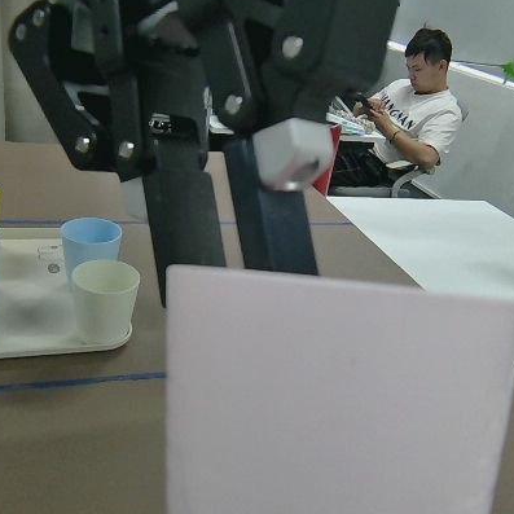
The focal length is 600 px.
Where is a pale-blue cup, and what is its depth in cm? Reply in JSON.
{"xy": [89, 238], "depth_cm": 81.3}
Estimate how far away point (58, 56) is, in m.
0.261
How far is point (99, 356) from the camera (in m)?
0.690
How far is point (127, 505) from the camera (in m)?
0.514
